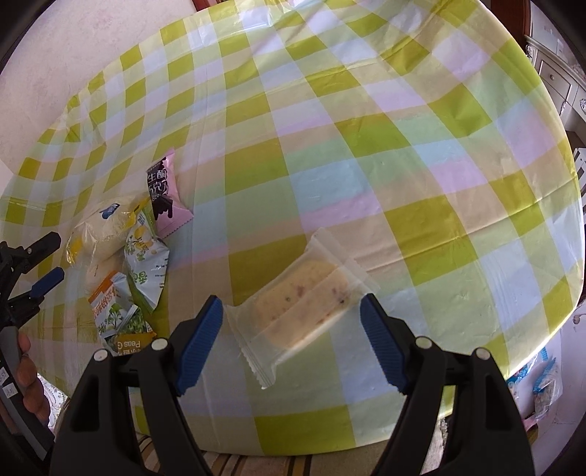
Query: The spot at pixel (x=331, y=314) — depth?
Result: The z-distance from the camera to the spot at pixel (x=331, y=314) is 12.4 cm.
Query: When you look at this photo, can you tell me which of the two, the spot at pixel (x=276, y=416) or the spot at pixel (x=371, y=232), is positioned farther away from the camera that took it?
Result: Between the spot at pixel (x=276, y=416) and the spot at pixel (x=371, y=232), the object deeper in the scene is the spot at pixel (x=371, y=232).
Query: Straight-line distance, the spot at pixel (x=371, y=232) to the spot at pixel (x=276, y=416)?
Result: From the spot at pixel (x=371, y=232) to the spot at pixel (x=276, y=416) it is 13.1 cm.
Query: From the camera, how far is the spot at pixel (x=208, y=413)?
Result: The camera's distance to the spot at pixel (x=208, y=413) comes out to 10.9 cm.
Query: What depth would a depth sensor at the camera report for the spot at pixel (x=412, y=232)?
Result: The range from the camera to the spot at pixel (x=412, y=232) is 13.6 cm.
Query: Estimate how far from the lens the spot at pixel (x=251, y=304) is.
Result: Measured from the camera, the spot at pixel (x=251, y=304) is 13.6 cm away.
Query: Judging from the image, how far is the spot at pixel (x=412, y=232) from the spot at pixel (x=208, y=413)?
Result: Measured point to point, the spot at pixel (x=412, y=232) and the spot at pixel (x=208, y=413) are 18.2 cm apart.
